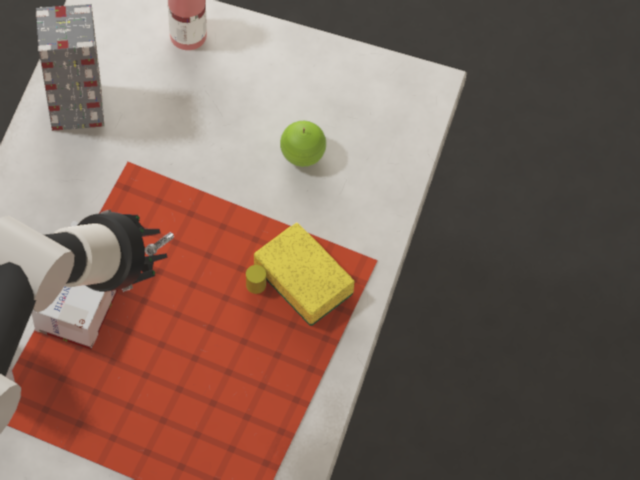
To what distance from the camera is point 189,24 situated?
274.6 cm

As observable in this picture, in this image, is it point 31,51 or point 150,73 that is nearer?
point 150,73

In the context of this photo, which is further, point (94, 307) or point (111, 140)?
point (111, 140)

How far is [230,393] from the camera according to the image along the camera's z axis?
8.425ft

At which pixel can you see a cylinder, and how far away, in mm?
(255, 279), 2607 mm

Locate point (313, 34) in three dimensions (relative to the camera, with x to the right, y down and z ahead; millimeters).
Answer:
(-9, -273, 2817)

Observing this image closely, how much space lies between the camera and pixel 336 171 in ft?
8.924

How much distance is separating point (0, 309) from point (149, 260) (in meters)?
0.272

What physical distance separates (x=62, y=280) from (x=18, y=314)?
0.089 meters

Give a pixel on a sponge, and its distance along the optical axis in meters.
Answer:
[304,274], 2.608 meters

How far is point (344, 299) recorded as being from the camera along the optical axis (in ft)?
8.615

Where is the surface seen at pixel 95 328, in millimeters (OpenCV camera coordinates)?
(-272, 107, 2576)

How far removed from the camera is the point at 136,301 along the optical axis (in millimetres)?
2622

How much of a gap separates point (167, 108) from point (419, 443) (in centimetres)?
93.7

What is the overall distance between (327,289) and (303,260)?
0.049 metres

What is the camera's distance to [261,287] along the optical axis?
262.2cm

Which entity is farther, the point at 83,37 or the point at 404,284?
the point at 404,284

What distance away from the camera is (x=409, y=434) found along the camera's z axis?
11.377ft

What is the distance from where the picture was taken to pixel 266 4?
385.5 centimetres
